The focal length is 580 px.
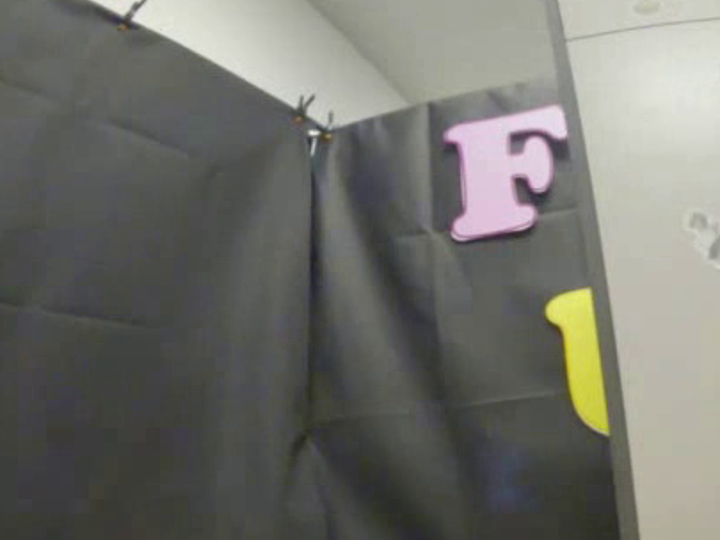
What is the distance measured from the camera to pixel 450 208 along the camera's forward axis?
4.161ft

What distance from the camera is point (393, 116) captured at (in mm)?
1446

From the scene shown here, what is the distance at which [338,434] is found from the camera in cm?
116.6

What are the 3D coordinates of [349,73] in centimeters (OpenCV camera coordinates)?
(-12.1, -112.4, 276.6)

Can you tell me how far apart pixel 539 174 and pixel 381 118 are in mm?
482

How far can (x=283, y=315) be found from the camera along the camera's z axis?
123.7cm

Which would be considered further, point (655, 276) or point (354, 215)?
point (354, 215)

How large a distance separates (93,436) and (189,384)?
0.224m

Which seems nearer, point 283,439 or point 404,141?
point 283,439

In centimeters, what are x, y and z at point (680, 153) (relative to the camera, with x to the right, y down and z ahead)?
(29.9, -14.3, 48.5)

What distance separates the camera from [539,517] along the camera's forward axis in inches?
37.59

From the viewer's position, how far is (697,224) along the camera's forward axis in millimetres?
456

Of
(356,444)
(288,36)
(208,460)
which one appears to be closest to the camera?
(208,460)

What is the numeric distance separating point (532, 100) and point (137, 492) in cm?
125.8

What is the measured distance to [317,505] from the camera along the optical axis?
43.40 inches

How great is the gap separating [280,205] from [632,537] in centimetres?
110.7

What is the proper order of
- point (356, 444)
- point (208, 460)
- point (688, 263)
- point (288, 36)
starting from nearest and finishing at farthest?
point (688, 263) < point (208, 460) < point (356, 444) < point (288, 36)

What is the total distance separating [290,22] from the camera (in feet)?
7.782

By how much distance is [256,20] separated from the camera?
7.016 ft

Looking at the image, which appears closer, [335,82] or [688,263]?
[688,263]

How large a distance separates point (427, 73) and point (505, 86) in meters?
1.982

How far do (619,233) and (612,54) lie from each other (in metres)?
0.256

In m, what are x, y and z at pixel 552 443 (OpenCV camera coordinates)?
(0.354, 0.372, 0.979)
